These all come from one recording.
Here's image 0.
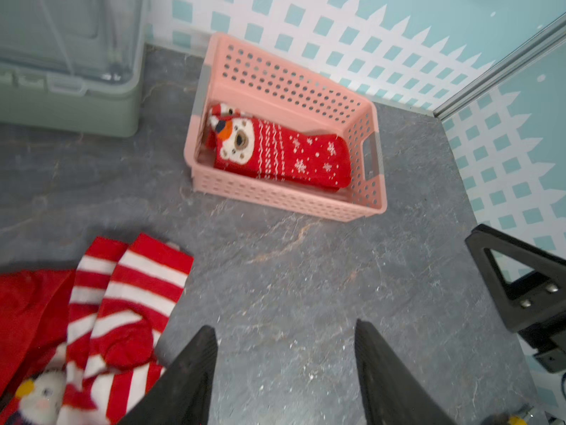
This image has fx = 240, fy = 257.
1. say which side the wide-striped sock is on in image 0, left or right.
Left.
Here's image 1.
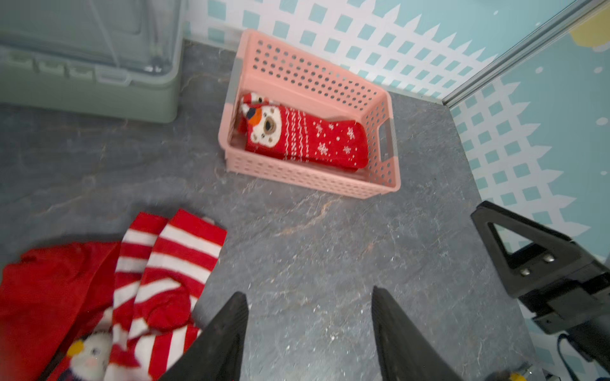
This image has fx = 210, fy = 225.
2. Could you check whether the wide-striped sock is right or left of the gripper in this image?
Left.
